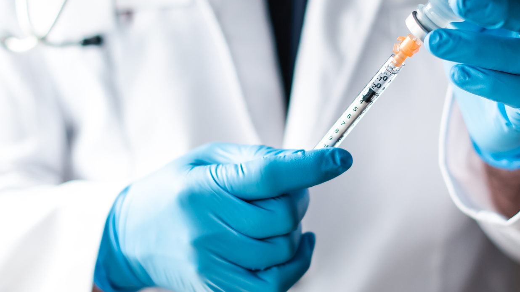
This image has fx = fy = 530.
**Question:** Width across the syringe at pixel (371, 93), please. I need it in cm.
**Answer:** approx. 0.8 cm

**Question:** How far apart are the syringe at pixel (371, 93) and the blue nitrile glove at pixel (512, 54) in real space, point to point? I need it in cm.
**Answer:** approx. 7.3 cm

